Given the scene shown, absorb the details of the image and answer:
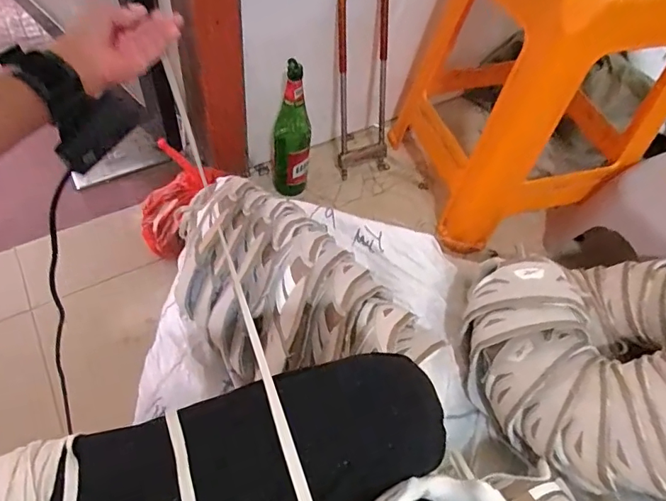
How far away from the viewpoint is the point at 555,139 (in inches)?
44.45

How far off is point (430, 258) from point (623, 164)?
16.68 inches

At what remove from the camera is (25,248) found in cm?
77.1

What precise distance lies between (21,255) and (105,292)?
14.6 centimetres

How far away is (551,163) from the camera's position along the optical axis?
1156mm

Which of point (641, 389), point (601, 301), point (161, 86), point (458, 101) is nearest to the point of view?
point (641, 389)

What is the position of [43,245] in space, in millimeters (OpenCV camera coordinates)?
(-490, -9, 775)

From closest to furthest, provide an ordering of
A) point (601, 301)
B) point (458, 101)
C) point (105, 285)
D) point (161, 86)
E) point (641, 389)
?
point (641, 389), point (601, 301), point (105, 285), point (161, 86), point (458, 101)

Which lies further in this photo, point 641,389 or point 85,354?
point 85,354

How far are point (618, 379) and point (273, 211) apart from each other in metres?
0.492

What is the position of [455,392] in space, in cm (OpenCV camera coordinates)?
(17.1, 20.0, 68.3)

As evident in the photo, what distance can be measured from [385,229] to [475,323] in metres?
0.203

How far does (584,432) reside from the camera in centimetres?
60.0

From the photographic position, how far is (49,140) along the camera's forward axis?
817 mm

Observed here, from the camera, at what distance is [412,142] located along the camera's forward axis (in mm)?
1090

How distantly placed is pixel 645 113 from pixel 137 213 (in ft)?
2.941

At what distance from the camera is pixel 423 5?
1074mm

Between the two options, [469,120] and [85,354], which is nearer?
[85,354]

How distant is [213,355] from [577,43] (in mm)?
648

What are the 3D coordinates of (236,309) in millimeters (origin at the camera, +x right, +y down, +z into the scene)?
(-124, 75, 598)

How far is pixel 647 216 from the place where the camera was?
33.48 inches

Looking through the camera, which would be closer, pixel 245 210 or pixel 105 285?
pixel 245 210

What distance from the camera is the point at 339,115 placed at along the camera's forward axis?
108.8 cm
